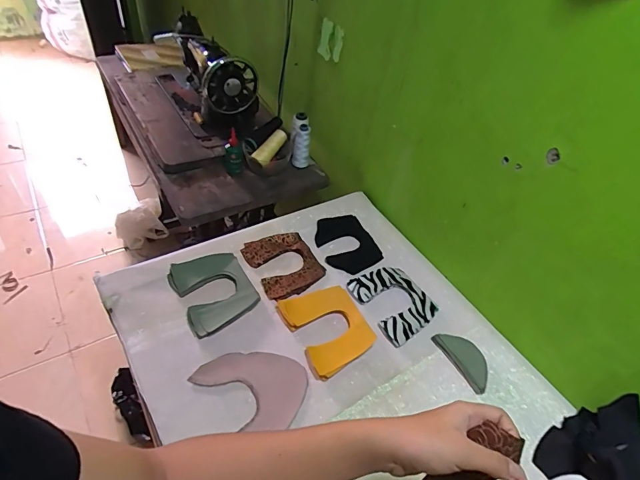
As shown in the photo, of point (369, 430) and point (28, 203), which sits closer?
point (369, 430)

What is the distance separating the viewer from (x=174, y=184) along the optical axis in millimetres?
964

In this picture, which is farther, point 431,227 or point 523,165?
point 431,227

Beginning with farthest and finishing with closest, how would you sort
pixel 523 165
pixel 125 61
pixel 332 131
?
1. pixel 125 61
2. pixel 332 131
3. pixel 523 165

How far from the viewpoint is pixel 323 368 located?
0.652 metres

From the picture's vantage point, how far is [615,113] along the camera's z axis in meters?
0.512

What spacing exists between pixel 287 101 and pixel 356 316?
0.750 metres

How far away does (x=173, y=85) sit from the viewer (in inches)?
48.17

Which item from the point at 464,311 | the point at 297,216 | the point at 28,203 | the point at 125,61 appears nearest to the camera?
the point at 464,311

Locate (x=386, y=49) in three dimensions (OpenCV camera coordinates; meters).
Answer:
(0.138, -0.397, 0.833)

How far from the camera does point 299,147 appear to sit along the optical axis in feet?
3.366

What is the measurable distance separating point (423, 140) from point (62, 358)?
4.636 feet

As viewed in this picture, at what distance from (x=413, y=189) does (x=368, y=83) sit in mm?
270

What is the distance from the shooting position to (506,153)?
65.1 centimetres

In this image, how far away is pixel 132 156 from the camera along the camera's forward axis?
2057 mm

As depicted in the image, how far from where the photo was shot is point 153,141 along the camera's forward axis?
107.0cm

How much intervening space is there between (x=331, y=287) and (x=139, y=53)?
1.203m

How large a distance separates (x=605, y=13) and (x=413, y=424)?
0.526 meters

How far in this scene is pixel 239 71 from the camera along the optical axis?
38.05 inches

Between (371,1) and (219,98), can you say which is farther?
(219,98)

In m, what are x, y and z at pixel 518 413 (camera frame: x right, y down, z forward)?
(0.326, 0.285, 0.657)

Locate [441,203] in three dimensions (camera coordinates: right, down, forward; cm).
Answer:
(24.5, -7.5, 80.6)

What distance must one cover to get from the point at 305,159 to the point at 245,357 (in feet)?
1.858
